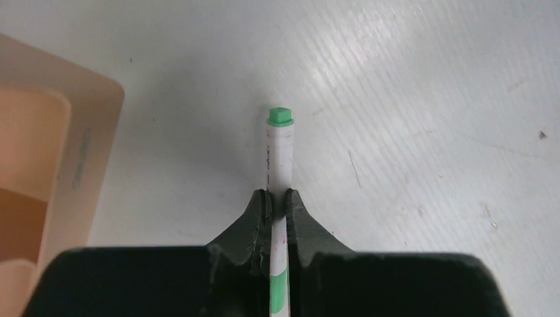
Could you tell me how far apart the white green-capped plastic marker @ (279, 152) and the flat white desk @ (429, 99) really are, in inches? 3.5 in
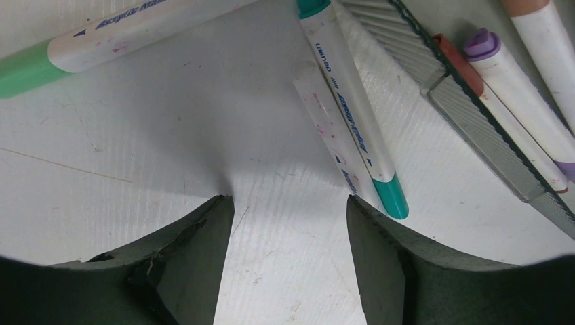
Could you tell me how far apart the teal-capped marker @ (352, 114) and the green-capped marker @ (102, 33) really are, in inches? 4.0 in
